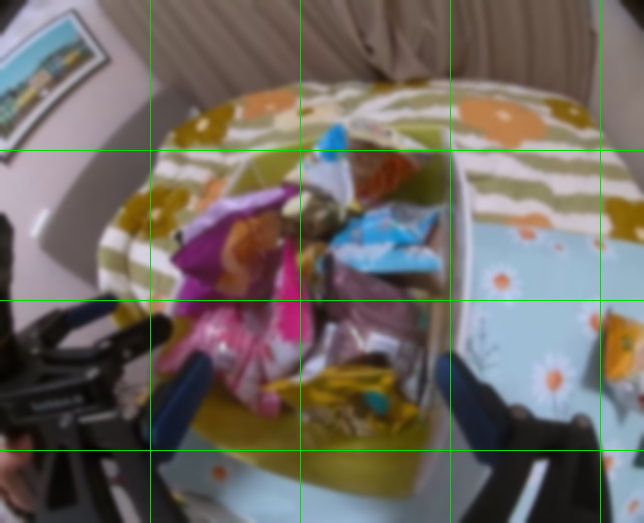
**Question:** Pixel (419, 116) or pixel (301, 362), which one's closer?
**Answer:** pixel (301, 362)

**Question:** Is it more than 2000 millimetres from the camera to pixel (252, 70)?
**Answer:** nope

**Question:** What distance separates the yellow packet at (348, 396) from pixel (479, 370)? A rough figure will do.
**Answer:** 162 millimetres

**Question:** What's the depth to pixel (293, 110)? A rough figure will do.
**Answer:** 969 millimetres

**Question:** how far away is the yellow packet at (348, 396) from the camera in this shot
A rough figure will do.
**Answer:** 154 millimetres

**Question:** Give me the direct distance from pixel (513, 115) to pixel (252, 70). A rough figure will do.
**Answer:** 1216 millimetres

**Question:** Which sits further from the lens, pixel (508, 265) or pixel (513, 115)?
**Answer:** pixel (513, 115)

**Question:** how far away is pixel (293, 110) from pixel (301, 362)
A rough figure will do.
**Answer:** 1060 millimetres

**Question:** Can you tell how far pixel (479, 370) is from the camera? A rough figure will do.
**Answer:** 223 millimetres

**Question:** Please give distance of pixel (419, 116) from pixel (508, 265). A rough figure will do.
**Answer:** 677 millimetres

